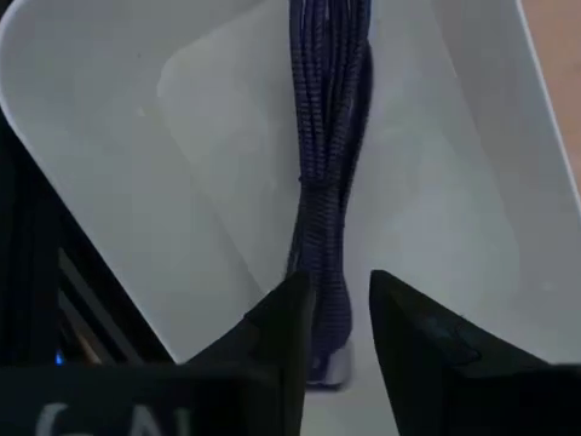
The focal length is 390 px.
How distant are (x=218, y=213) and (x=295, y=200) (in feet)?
0.12

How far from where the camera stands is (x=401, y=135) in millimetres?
182

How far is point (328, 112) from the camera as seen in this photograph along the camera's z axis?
0.14m

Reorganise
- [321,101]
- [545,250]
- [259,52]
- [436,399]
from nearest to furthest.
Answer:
[436,399] < [321,101] < [259,52] < [545,250]

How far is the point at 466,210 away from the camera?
19.4cm

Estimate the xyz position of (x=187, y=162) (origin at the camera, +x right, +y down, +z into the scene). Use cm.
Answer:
(-4.8, -2.5, 18.4)

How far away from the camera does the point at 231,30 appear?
0.17m

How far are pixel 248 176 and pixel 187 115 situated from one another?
3.8cm

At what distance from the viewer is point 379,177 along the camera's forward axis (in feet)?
0.62

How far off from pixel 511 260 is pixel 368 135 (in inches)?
4.12

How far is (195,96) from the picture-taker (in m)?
0.17

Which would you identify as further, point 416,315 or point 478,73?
point 478,73

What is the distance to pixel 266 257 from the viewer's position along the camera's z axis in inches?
7.88

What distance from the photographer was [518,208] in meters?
0.19

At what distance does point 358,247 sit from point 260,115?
0.265 ft

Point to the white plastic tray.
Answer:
[101, 133]

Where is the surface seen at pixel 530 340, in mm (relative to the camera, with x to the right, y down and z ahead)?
(139, 71, 217)
